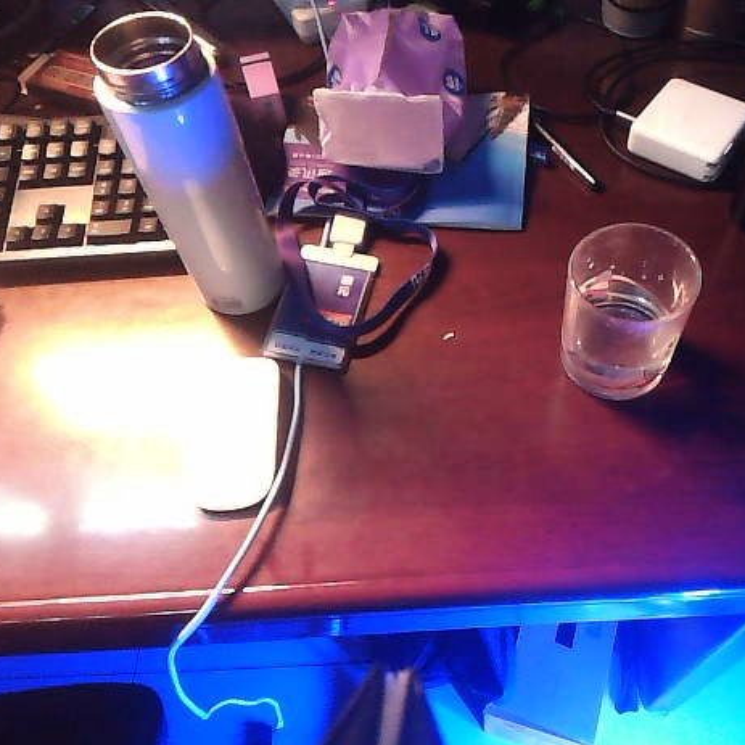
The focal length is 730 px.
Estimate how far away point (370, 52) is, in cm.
55.2
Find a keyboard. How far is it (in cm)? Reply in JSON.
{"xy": [34, 187], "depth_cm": 57.9}
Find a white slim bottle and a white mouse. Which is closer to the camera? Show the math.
White slim bottle: at (185, 176), depth ≈ 42.6 cm
White mouse: at (237, 433), depth ≈ 48.3 cm
Comparison: 42.6 < 48.3
Closer: white slim bottle
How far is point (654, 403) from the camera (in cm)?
49.7
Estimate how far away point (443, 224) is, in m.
0.579
